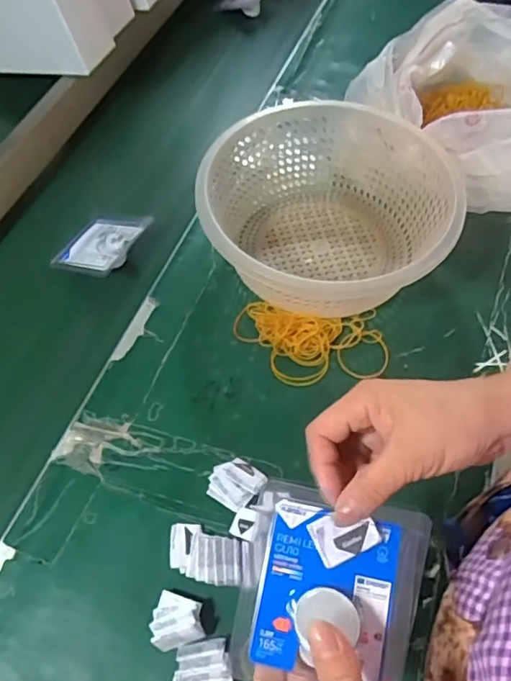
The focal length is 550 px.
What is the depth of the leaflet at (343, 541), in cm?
31.6
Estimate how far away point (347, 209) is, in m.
0.554
